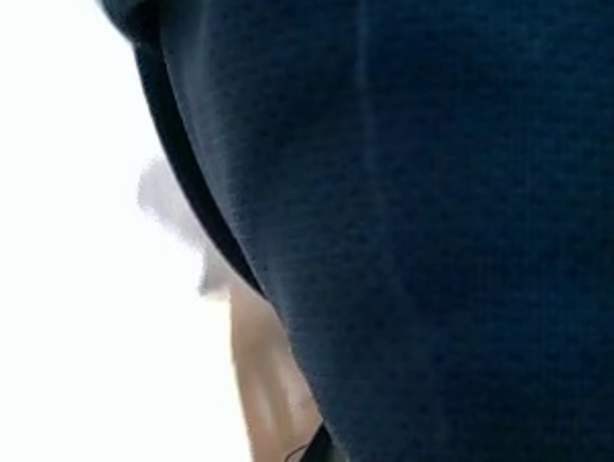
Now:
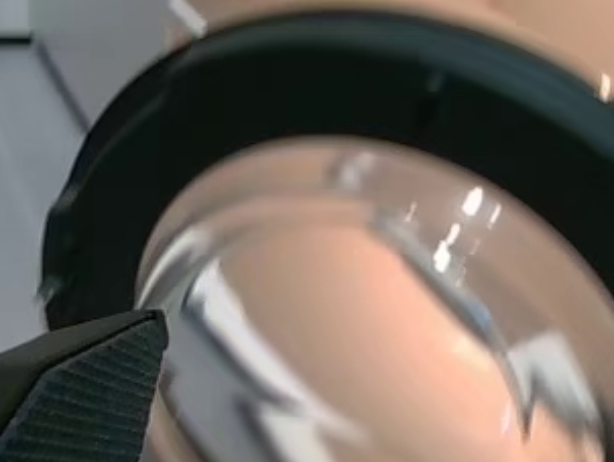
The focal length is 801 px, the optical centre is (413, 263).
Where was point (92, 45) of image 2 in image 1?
out of view
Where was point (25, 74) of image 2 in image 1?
out of view
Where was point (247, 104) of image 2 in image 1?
out of view
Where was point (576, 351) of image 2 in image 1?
out of view
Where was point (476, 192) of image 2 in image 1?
out of view
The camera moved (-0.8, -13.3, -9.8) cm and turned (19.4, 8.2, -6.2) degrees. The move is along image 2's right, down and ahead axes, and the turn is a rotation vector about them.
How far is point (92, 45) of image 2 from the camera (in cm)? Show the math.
Same point in image 1: out of view, so can't triangulate
Depth: about 120.7 cm
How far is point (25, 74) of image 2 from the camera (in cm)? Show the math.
Same point in image 1: out of view, so can't triangulate
Depth: about 142.6 cm
